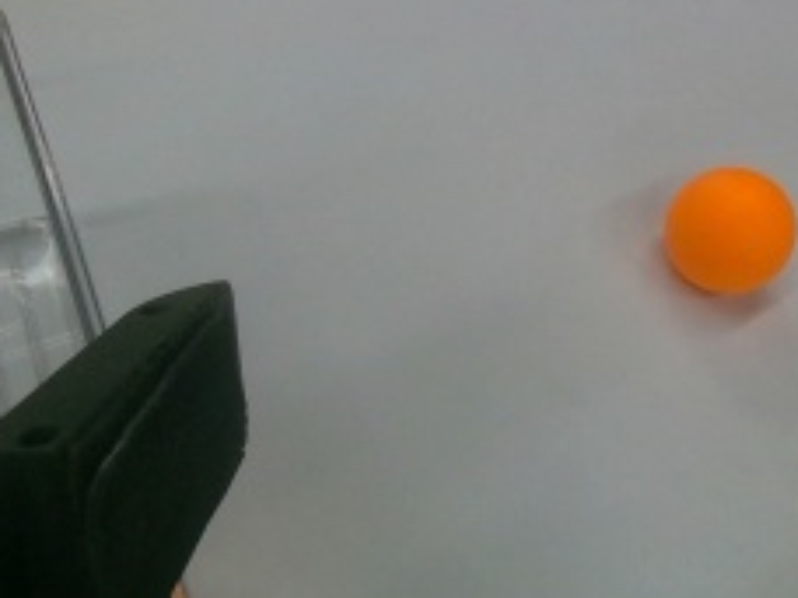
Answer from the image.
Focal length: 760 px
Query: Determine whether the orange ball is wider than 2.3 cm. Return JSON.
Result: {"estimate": true}
